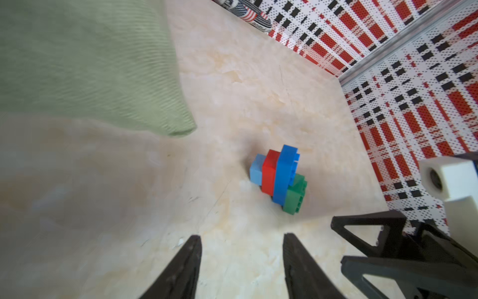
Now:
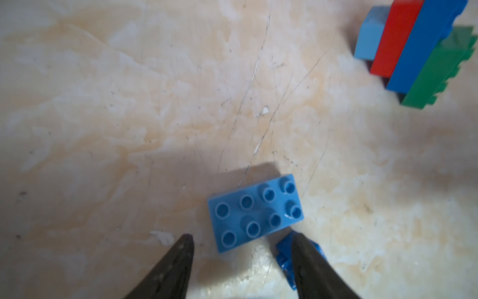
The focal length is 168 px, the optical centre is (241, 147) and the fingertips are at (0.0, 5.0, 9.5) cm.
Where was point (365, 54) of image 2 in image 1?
[256, 182]
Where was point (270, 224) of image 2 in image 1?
out of view
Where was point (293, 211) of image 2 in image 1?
out of view
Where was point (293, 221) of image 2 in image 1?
out of view
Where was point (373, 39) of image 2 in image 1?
[258, 176]
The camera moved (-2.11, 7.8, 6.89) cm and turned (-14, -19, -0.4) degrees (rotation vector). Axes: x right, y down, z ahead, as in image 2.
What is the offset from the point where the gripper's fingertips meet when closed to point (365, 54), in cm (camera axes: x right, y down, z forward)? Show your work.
Match in image 1: (256, 182)
Lens distortion: small, but non-square pixels can throw off triangulation
Depth by eye: about 17.4 cm
Right of the camera: about 12.9 cm
Down from the camera: about -9.0 cm
Offset = (right, down, depth) - fingertips = (12.9, -9.0, 17.4) - (0.0, 5.0, 9.5) = (12.9, -14.0, 7.9) cm
If I closed now, would that point be between the fingertips? no
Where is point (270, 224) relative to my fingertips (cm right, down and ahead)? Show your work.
Match in image 1: out of view, so can't triangulate
Depth by eye: about 10.9 cm
Right of the camera: about 1.9 cm
Down from the camera: about 4.7 cm
Offset = (right, down, depth) - fingertips = (1.9, 4.7, 10.9) - (0.0, 5.0, 9.5) = (1.9, -0.3, 1.4) cm
If I closed now, would that point be between the fingertips? maybe
